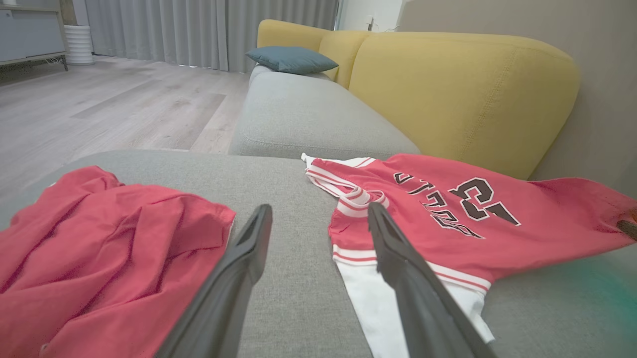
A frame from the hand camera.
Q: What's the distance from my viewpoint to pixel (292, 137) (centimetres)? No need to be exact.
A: about 63 centimetres
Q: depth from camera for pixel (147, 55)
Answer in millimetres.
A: about 3032 millimetres
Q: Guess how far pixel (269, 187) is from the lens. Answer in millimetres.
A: about 343 millimetres
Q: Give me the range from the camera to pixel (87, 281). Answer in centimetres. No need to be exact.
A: about 15 centimetres
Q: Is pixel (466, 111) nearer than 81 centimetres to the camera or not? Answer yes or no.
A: yes
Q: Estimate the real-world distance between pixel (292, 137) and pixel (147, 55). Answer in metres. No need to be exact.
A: about 3.59 metres
